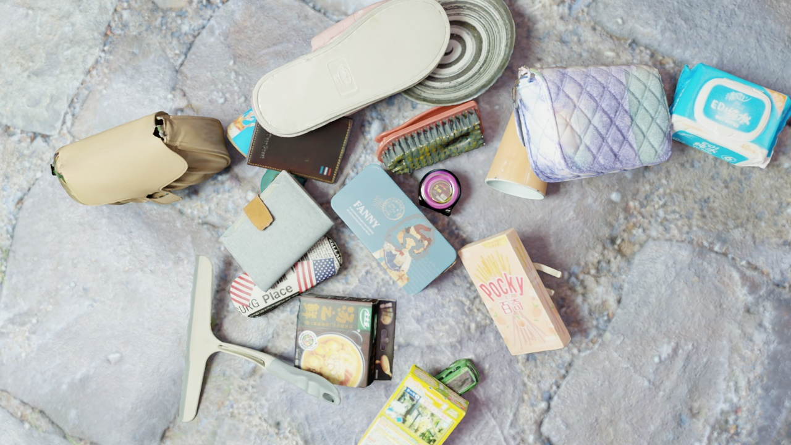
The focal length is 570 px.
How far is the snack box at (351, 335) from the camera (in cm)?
76.1
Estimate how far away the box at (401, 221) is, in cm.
75.1
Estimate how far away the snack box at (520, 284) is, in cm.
71.6
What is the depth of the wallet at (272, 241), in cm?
74.3
